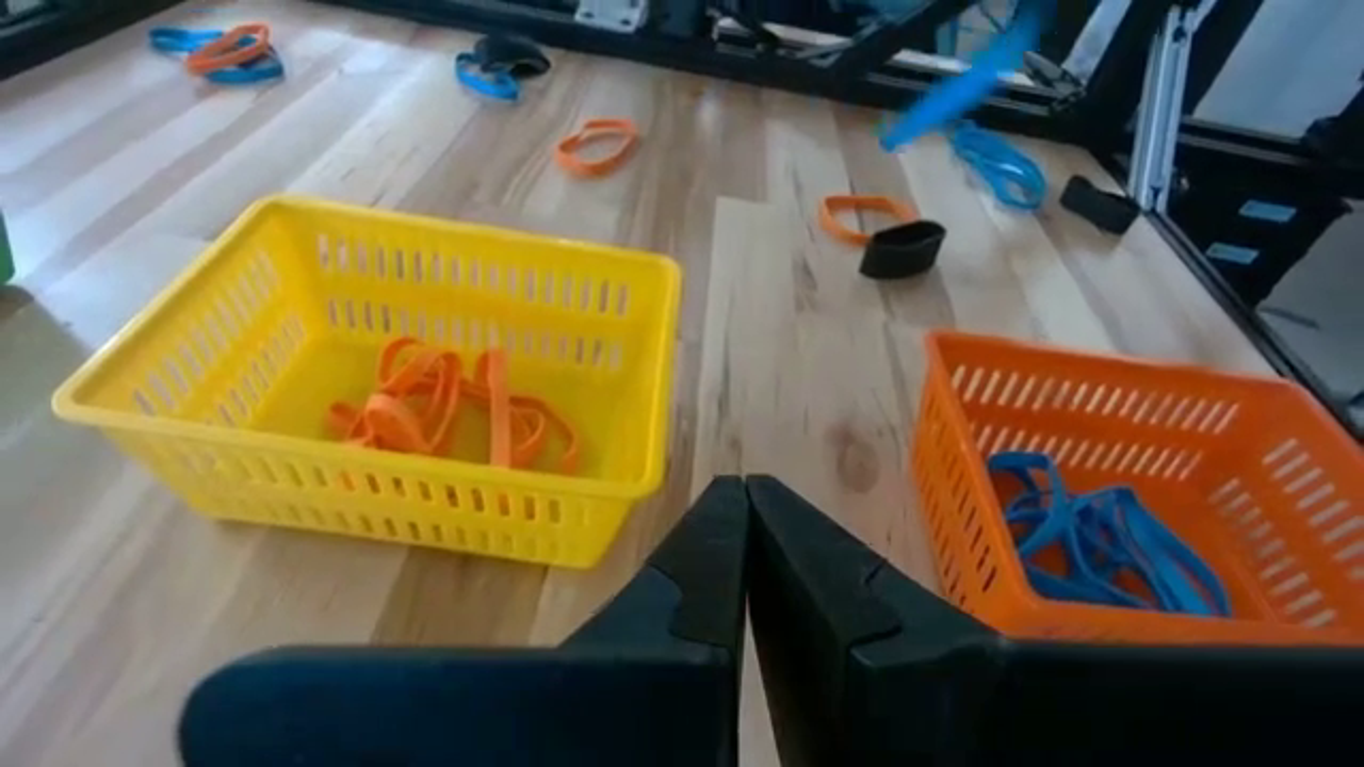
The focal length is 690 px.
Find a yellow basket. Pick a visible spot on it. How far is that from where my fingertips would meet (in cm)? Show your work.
Where the fingertips would meet: pixel (750, 509), depth ≈ 11.0 cm
Yellow basket: pixel (329, 278), depth ≈ 25.9 cm
Forward = object depth − fingertip depth = 25.9 − 11.0 = 14.9 cm
Right of the fingertips ≈ -14.5 cm
Down from the fingertips ≈ -6.1 cm
Total distance = √(forward² + right² + down²) = √(14.9² + (-14.5)² + (-6.1)²) = 21.7 cm
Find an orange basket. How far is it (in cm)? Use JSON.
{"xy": [1239, 461], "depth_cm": 27.0}
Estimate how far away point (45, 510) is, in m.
0.207
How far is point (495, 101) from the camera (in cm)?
46.7
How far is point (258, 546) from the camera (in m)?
0.209
